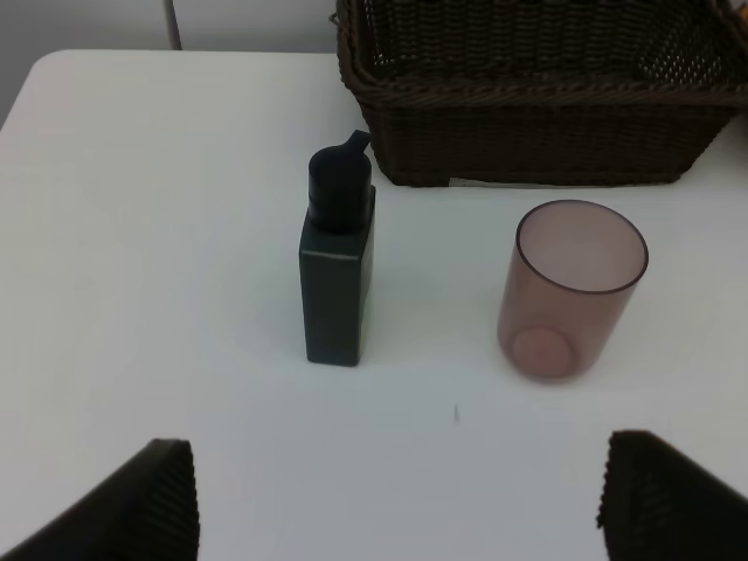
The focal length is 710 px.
Please say whether the pink-brown cup appears left or right of the dark green pump bottle in the photo.

right

Is the pink-brown cup wider than a width of 3.7 cm? Write 1 for yes and 0 for no.

1

